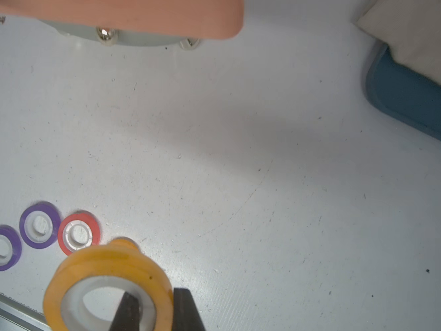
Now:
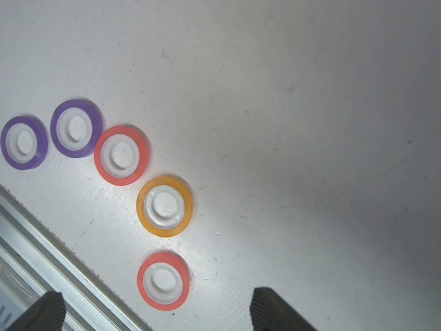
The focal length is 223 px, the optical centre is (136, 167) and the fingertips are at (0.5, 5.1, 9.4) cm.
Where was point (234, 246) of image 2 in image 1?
[177, 275]
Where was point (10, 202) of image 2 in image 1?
out of view
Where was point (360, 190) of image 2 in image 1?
[243, 209]
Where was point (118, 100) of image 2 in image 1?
[67, 195]
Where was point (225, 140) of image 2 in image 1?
[148, 202]
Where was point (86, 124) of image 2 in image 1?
[46, 220]
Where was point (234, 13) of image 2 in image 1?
[129, 118]
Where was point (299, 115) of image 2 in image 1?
[190, 172]
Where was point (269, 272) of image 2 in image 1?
[206, 285]
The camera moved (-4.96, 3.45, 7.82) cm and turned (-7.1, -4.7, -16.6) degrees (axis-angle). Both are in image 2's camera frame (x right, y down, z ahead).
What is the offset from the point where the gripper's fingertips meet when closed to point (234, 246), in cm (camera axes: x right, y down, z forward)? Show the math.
Same point in image 1: (177, 275)
Lens distortion: small
Without the rotation = (177, 275) rotated by (7.1, 4.7, 16.6) degrees = (166, 253)
Disparity in x = 166 - 234 = -68 px
Pixels from centre = 166 - 136 = 30 px
Depth = (focal length * move right - pixels from centre * move ahead) / disparity = (223 * (-4.96) - 30 * 7.82) / (-68) = (-1106.08 - 234.6) / (-68) = -1340.68 / (-68) = 19.7 cm
Right of the camera ≈ 8.5 cm
Down from the camera ≈ 6.5 cm
From the fingertips = (right, down, depth) - fingertips = (8.5, 6.5, 19.7) - (0.5, 5.1, 9.4) = (8.0, 1.4, 10.3) cm
If I closed now, would that point be between the fingertips? no
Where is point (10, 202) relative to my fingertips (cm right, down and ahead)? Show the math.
Same point in image 1: out of view, so can't triangulate
Estimated depth ≈ 24.9 cm
Right of the camera ≈ -14.2 cm
Down from the camera ≈ 3.6 cm
From the fingertips = (right, down, depth) - fingertips = (-14.2, 3.6, 24.9) - (0.5, 5.1, 9.4) = (-14.7, -1.5, 15.5) cm
If I closed now, would that point be between the fingertips? no
